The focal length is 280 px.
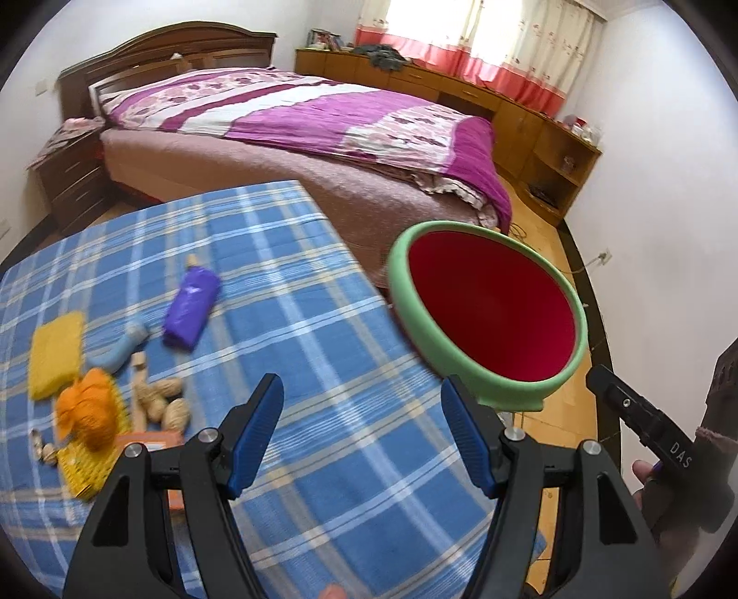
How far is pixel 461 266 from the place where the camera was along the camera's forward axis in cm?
39.3

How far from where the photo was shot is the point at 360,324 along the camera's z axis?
0.252 metres

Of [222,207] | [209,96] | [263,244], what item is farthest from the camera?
[209,96]

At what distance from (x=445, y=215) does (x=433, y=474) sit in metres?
0.586

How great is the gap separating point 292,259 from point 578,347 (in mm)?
323

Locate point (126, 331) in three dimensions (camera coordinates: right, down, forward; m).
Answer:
(-0.198, 0.022, 0.172)

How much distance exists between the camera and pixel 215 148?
71.3 cm

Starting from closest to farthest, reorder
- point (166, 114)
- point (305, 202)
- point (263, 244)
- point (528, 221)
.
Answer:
point (263, 244), point (305, 202), point (166, 114), point (528, 221)

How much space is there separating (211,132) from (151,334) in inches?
35.67

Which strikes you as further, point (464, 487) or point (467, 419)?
point (464, 487)

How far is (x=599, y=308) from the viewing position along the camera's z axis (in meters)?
1.132

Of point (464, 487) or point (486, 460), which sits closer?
point (486, 460)

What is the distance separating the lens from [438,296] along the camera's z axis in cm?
43.0

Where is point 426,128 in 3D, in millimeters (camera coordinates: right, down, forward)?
(242, -704, 958)

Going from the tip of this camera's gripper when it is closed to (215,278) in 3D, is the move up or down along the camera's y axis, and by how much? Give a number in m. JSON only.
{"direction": "up", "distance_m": 0.059}

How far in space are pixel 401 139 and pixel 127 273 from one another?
0.703 m

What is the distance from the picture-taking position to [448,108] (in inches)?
64.07

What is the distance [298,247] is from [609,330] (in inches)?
57.63

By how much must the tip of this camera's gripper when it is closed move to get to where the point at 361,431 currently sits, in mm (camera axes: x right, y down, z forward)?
(-3, 57, 59)

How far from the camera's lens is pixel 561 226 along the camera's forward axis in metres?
1.851

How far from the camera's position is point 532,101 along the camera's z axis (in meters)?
2.037

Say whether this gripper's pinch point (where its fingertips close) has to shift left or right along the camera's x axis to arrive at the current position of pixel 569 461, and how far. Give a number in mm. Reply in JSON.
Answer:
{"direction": "right", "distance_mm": 63}

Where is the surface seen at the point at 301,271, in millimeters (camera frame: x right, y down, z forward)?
(-65, -34, 280)

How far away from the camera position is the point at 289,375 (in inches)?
8.12

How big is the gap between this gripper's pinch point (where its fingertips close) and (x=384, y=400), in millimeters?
89

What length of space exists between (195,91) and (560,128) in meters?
2.666
